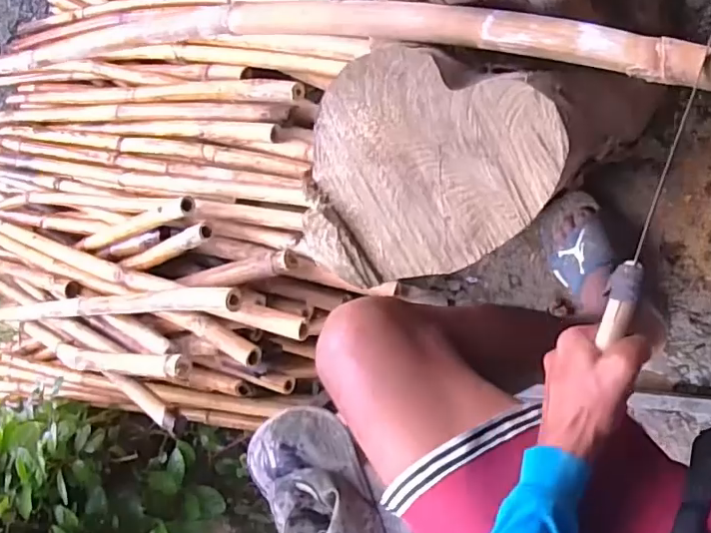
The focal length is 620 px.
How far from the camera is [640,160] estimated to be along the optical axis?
810 millimetres

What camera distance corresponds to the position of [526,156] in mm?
475

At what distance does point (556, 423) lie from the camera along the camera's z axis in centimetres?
40.8

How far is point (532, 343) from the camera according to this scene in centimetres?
61.2

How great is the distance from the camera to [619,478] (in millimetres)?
451

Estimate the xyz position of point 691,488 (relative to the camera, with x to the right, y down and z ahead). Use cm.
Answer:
(25.7, 17.2, 40.0)

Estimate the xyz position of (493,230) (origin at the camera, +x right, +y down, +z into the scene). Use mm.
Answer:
(114, -30, 506)

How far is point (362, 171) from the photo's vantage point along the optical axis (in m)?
0.54

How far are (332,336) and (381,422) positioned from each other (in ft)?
0.30

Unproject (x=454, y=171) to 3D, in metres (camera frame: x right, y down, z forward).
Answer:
(0.078, -0.079, 0.505)

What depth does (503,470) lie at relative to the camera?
1.534 feet

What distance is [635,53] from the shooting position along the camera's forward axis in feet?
1.39

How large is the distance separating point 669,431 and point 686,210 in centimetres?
36.3

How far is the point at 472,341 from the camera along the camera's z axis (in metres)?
0.57
